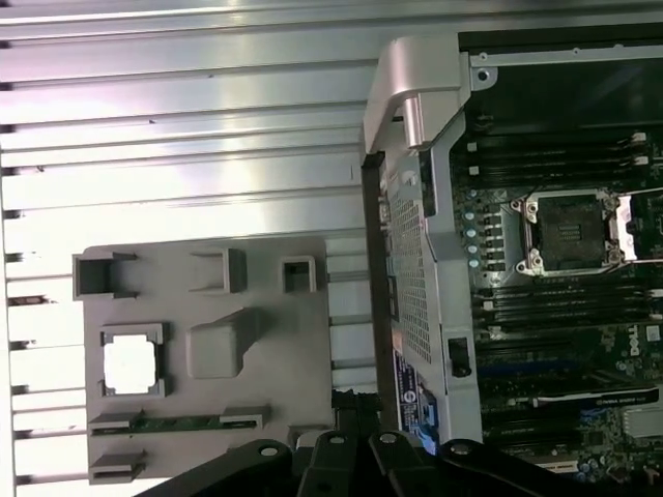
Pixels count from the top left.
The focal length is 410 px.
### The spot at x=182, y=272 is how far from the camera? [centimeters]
36.6cm

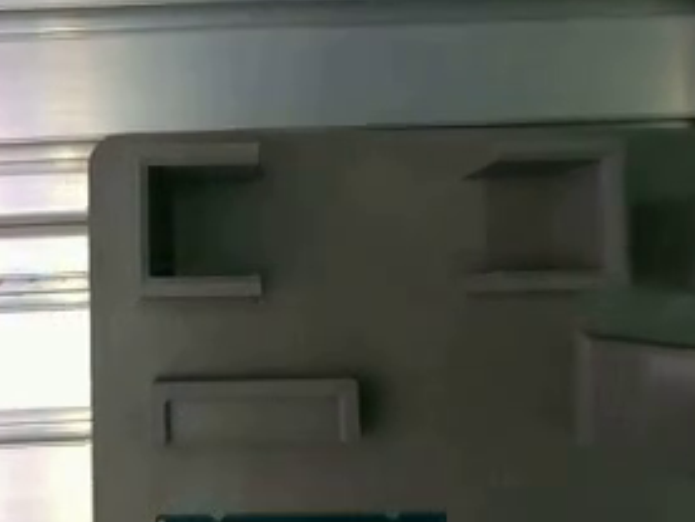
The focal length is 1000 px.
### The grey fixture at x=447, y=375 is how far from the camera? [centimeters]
29.4cm

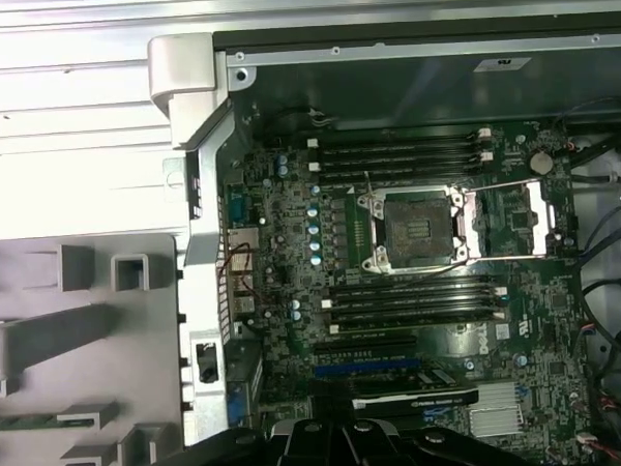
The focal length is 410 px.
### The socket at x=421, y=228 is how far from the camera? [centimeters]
35.9cm

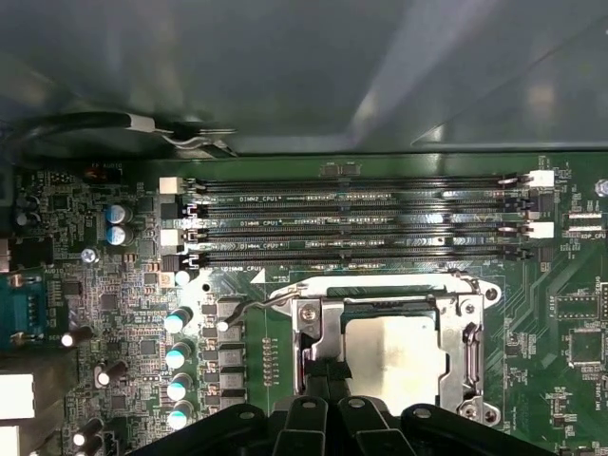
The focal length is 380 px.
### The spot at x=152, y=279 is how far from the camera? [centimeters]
16.5cm

